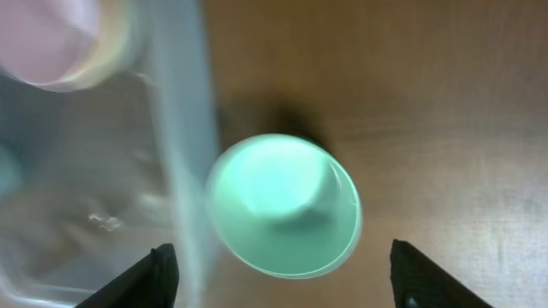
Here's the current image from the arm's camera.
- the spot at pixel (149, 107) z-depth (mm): 330
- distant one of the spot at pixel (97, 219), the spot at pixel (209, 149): spot at pixel (97, 219)
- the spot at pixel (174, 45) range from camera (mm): 307
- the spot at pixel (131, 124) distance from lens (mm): 340
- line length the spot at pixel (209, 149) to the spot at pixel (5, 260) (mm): 354
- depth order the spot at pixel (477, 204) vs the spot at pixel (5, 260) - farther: spot at pixel (5, 260)
